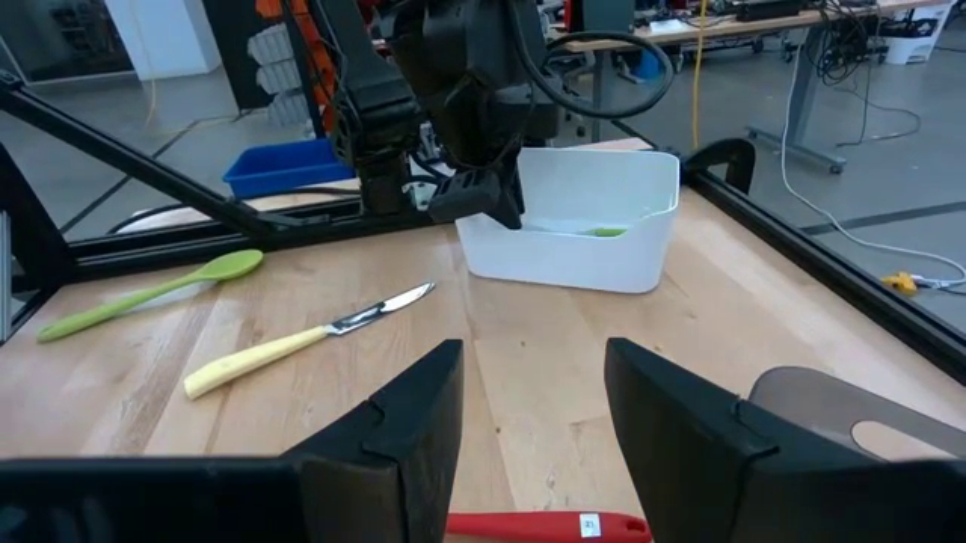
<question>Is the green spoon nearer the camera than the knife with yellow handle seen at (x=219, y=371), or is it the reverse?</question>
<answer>The knife with yellow handle</answer>
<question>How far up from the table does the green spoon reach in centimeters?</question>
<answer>1.6 centimetres</answer>
